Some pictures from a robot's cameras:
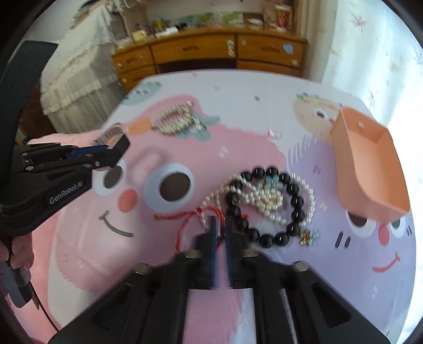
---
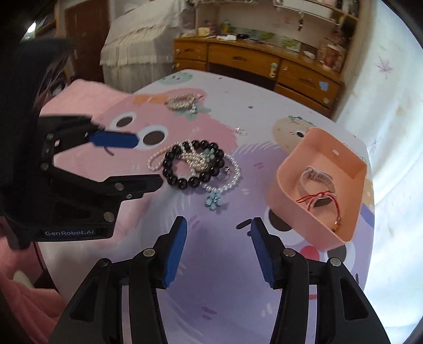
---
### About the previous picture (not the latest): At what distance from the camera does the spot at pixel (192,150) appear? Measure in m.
It's about 0.230 m away.

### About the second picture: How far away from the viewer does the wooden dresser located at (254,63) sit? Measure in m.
About 0.765 m.

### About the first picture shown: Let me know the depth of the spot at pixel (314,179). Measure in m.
It's about 0.191 m away.

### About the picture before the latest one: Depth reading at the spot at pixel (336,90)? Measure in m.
Looks like 0.316 m.

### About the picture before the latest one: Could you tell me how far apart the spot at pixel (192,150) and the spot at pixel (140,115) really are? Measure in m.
approx 0.171 m

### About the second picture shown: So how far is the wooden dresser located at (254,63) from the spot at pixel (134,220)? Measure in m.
Roughly 0.990 m.

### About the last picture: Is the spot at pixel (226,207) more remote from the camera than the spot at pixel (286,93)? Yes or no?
no

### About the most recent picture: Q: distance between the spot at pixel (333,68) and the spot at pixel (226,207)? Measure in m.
Roughly 1.106 m in a straight line.

